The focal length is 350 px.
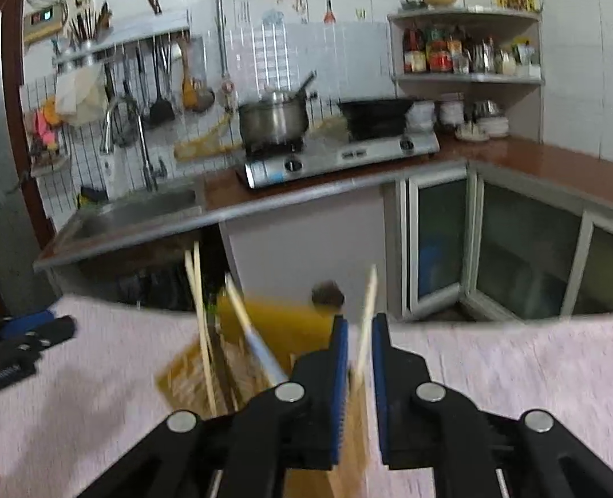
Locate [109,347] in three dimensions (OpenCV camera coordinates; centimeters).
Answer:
(-31.9, 15.6, 48.3)

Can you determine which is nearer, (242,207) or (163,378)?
(163,378)

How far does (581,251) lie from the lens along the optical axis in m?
0.81

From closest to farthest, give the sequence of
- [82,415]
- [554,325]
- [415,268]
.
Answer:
[82,415], [554,325], [415,268]

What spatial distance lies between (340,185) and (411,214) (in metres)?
0.32

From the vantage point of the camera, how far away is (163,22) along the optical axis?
110.8cm

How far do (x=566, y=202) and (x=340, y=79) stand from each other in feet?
3.71

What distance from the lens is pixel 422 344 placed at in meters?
0.42

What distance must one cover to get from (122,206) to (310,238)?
0.71m

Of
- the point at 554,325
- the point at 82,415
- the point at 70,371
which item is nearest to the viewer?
the point at 82,415

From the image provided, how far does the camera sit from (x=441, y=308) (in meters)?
1.50

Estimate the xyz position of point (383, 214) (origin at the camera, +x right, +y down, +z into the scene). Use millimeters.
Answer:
(276, -123, 1247)

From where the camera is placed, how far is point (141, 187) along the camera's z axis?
1.39 m

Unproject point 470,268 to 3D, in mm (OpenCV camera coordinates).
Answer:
(685, 89, 1364)

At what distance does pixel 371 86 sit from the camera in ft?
5.14

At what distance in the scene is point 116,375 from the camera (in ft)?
1.41

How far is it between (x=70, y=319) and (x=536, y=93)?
1.84 meters

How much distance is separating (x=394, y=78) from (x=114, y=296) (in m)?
1.64

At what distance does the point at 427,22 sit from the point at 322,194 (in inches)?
44.18

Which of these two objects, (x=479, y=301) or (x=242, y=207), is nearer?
(x=242, y=207)

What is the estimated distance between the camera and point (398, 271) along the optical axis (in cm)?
131.4

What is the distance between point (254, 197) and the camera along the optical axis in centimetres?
102.4

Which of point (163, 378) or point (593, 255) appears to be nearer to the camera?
point (163, 378)
